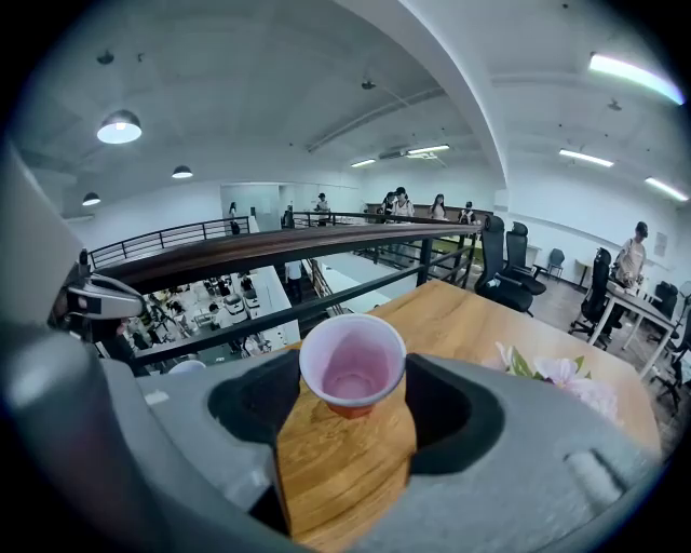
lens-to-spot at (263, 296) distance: 438cm
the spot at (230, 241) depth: 30cm
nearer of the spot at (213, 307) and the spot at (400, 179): the spot at (213, 307)
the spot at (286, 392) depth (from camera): 7cm
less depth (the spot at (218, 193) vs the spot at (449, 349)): the spot at (449, 349)
